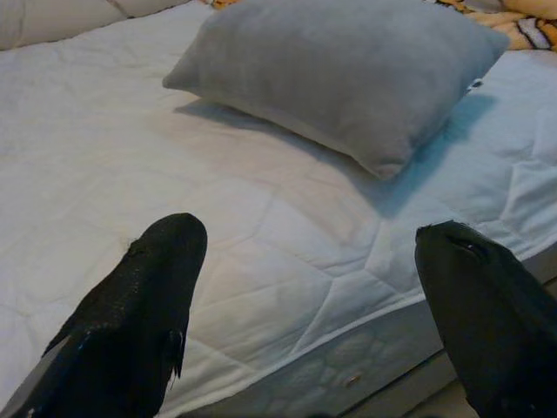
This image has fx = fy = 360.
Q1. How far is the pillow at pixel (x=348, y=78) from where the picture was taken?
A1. Roughly 36.0 cm.

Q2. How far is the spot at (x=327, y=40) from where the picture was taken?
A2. Roughly 37.8 cm.

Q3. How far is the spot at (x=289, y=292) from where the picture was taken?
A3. Roughly 34.5 cm.

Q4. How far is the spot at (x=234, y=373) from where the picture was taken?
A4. Roughly 33.1 cm.

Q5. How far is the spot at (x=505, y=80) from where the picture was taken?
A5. Roughly 54.2 cm.

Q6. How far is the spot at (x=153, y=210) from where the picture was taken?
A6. Roughly 41.0 cm.

